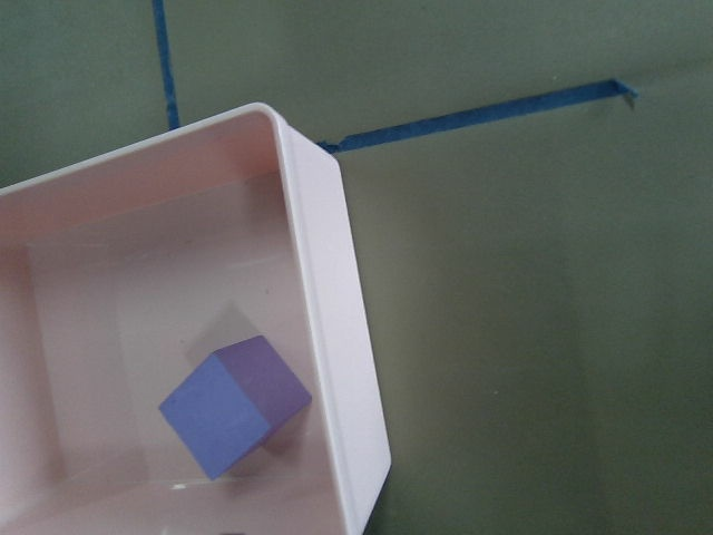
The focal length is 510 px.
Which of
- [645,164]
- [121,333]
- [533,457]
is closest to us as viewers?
[645,164]

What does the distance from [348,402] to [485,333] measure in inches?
4.04

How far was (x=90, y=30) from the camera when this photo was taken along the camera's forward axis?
42.6 centimetres

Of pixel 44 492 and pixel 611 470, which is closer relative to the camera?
pixel 611 470

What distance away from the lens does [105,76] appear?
423 mm

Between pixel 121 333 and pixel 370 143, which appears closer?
pixel 370 143

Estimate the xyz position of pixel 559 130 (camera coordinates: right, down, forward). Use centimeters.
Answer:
(12.2, -8.1, 31.0)

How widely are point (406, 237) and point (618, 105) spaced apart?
0.148 meters

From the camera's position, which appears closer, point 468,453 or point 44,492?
point 468,453

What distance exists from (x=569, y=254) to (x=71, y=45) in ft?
1.407

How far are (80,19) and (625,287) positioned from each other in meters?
0.464

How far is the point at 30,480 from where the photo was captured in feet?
1.408

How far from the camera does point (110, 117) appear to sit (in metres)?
0.423

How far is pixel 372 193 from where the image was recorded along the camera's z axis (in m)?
0.350

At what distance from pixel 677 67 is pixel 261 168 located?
0.262m

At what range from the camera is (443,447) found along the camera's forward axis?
0.342m

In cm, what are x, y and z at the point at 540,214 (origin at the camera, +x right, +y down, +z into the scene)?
(11.2, -3.1, 31.6)

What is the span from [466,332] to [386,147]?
134 millimetres

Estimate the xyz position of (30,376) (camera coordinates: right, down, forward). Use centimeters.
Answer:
(-28.2, 9.5, 44.3)

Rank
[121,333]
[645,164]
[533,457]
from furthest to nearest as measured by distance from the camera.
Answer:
[121,333], [533,457], [645,164]

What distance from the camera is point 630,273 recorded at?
0.302 meters

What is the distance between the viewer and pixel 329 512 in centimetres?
32.3

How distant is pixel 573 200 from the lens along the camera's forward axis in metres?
0.310
